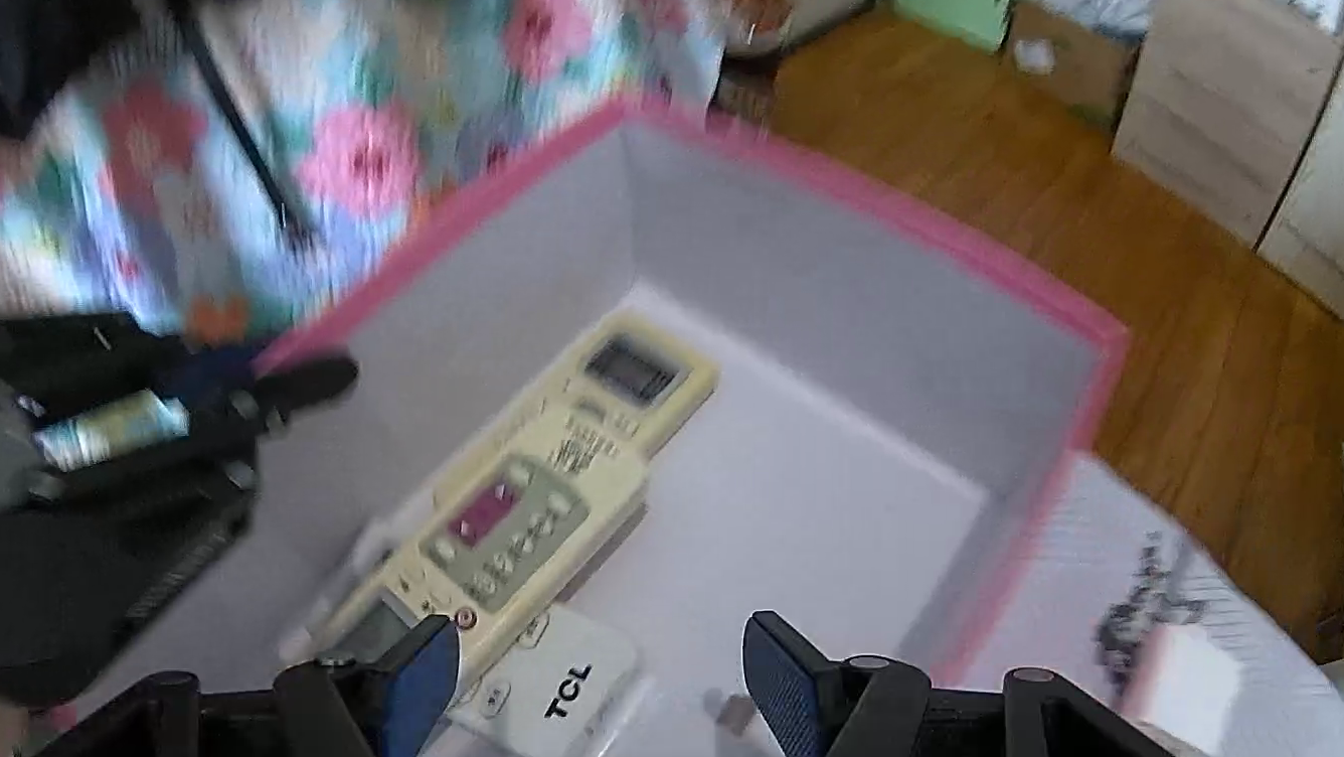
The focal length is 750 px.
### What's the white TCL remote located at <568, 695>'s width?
It measures about 4 cm.

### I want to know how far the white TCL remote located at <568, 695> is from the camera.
Roughly 26 cm from the viewpoint.

